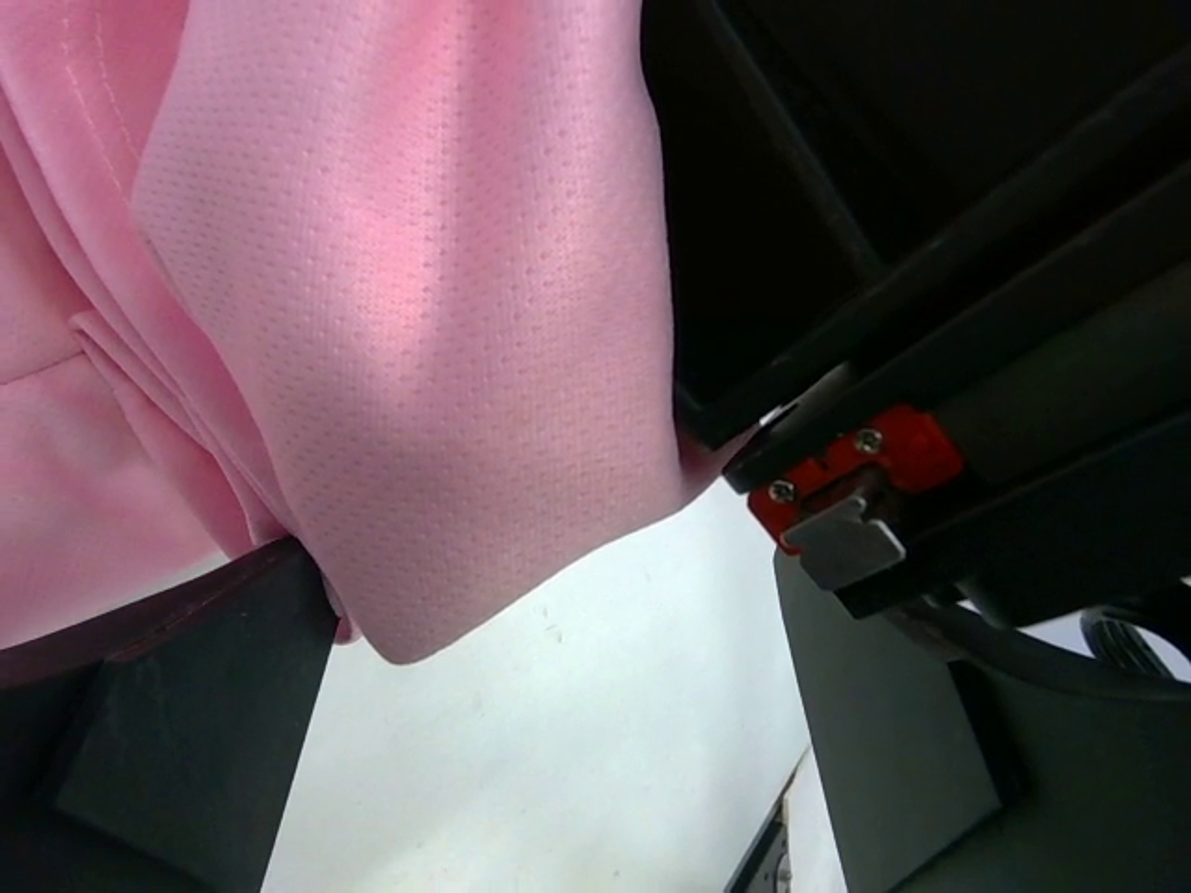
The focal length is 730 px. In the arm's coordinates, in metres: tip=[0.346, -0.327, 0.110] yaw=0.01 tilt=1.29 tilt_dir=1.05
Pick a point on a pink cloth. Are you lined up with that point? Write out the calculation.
Pink cloth: at (337, 283)
Spot straight below the gripper: (278, 534)
Offset right in the picture ~ -0.082 m (measured in the arm's xy plane; from this camera angle, the point appears right of the landing spot)
Offset up in the picture ~ 0.026 m
Picture right, in the arm's axes = (cos(yaw), sin(yaw)) = (cos(0.01), sin(0.01)) = (1.000, 0.010)
Picture up, in the arm's axes = (-sin(yaw), cos(yaw)) = (-0.010, 1.000)
Move = offset right * picture right + offset up * picture up = -0.082 * (1.000, 0.010) + 0.026 * (-0.010, 1.000) = (-0.082, 0.025) m
Target = tip + move = (0.346, -0.327) + (-0.082, 0.025) = (0.264, -0.302) m
Distance to move = sqrt((-0.082)**2 + 0.025**2) = 0.086 m
Lined up (within 0.02 m)? 0.086 >= 0.02, so no
